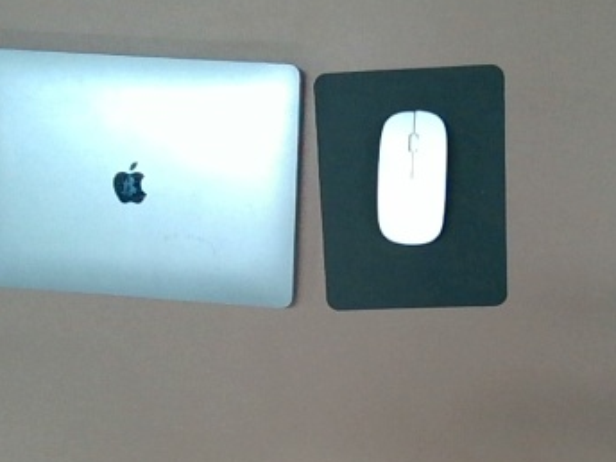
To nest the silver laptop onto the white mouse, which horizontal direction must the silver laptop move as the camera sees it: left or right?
right

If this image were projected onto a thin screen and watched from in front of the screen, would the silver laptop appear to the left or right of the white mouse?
left

